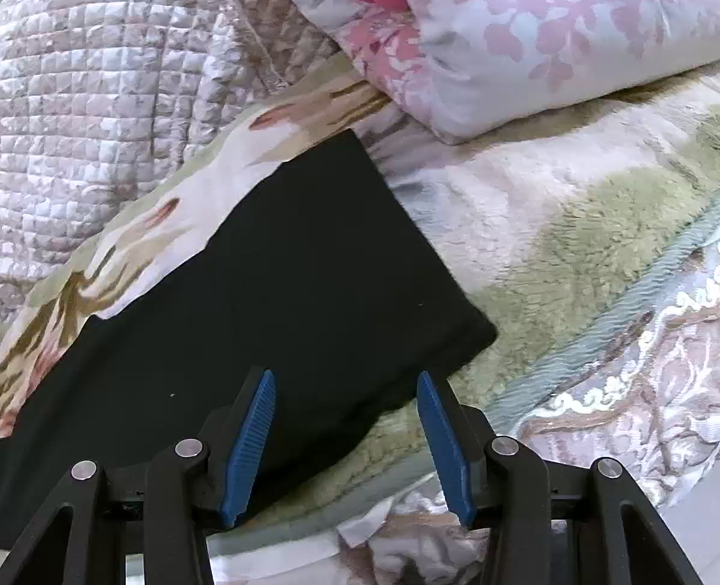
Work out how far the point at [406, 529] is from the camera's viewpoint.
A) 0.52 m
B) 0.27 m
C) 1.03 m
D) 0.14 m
D
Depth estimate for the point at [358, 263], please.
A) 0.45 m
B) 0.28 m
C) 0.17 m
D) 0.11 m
C
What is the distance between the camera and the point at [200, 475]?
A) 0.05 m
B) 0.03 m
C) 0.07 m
C
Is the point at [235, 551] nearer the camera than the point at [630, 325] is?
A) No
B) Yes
A
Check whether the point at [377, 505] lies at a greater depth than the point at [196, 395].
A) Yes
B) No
B
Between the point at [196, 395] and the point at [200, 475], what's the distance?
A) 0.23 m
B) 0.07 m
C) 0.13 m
C
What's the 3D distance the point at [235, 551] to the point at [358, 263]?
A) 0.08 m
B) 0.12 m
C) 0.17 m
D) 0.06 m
C
